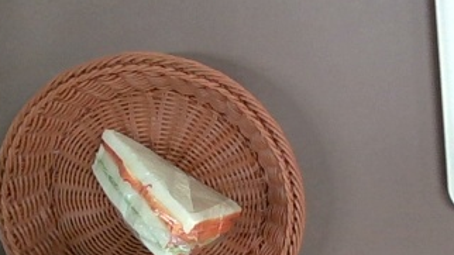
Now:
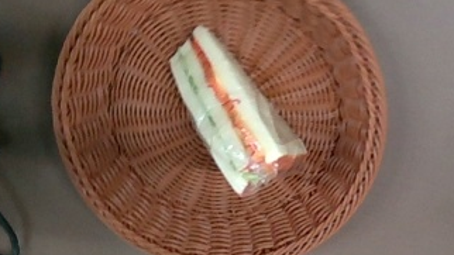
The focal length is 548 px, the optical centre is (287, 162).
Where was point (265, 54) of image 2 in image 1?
[174, 135]
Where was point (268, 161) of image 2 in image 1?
[186, 231]
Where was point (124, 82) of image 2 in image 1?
[62, 198]
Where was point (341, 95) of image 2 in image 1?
[255, 148]
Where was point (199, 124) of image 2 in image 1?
[125, 216]
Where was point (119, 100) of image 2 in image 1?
[62, 216]
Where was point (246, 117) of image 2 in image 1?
[158, 198]
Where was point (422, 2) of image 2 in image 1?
[298, 43]
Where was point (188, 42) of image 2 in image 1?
[101, 147]
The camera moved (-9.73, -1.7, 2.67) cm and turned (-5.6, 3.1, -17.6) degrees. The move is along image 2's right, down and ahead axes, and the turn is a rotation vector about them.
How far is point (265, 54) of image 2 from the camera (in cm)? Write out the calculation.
Match in image 1: (174, 135)
Lens distortion: small
With the camera's turn undone = (174, 135) rotated by (5.6, -3.1, 17.6) degrees = (164, 43)
Shift in x = 164 - 265 = -101 px
Pixels from centre = 164 - 287 = -123 px
Depth = (focal length * move right - pixels from centre * move ahead) / shift = (548 * (-9.73) - (-123) * 2.67) / (-101) = (-5332.04 - (-328.41)) / (-101) = -5003.63 / (-101) = 49.5 cm
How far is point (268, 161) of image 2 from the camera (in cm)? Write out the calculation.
Match in image 1: (186, 231)
Lens distortion: small
With the camera's turn undone = (186, 231) rotated by (5.6, -3.1, 17.6) degrees = (148, 140)
Shift in x = 148 - 268 = -120 px
Pixels from centre = 148 - 287 = -139 px
Depth = (focal length * move right - pixels from centre * move ahead) / shift = (548 * (-9.73) - (-139) * 2.67) / (-120) = (-5332.04 - (-371.13)) / (-120) = -4960.91 / (-120) = 41.3 cm
